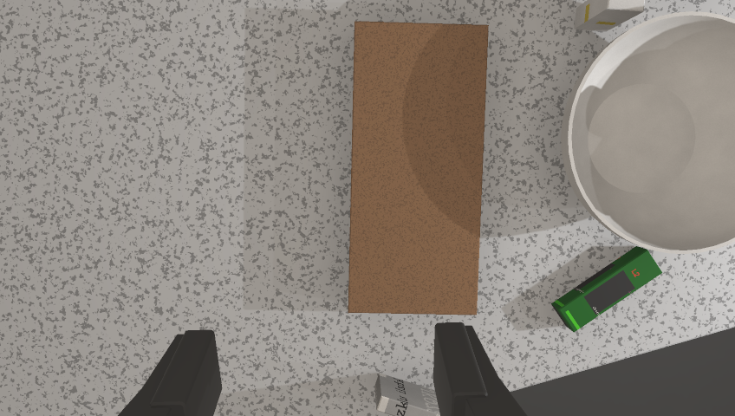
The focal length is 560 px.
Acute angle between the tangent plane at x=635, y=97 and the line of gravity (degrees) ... 90°
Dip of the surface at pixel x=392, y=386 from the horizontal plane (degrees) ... 90°
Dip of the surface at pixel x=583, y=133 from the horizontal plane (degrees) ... 37°
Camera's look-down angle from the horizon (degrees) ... 85°
